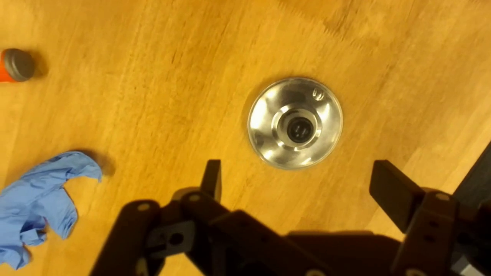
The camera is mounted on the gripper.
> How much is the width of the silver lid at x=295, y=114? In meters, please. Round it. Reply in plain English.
I'd put it at 0.09 m.
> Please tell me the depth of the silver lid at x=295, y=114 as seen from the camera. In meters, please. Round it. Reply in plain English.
Roughly 0.27 m from the viewpoint.
